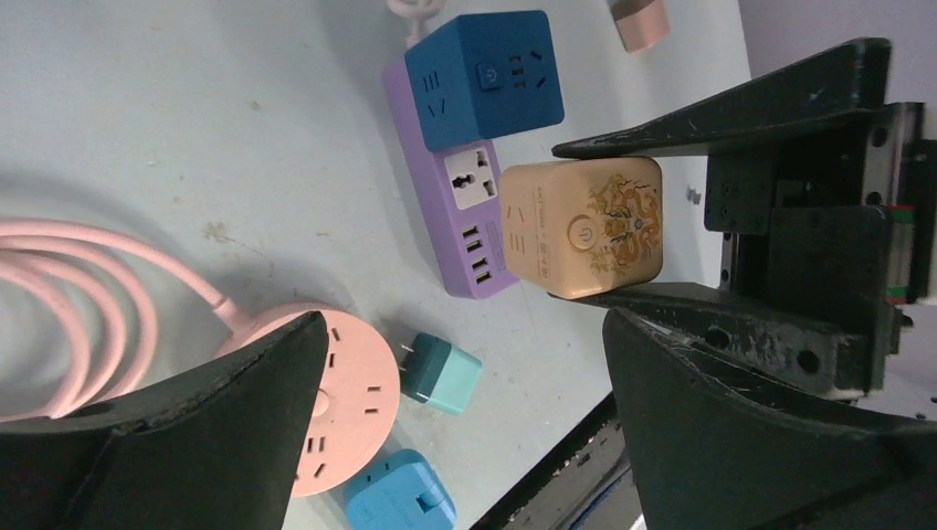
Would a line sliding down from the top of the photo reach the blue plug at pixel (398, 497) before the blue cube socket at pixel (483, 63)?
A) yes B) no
B
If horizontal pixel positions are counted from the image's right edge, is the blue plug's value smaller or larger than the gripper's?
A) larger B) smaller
A
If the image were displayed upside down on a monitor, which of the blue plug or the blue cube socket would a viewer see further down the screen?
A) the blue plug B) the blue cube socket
B
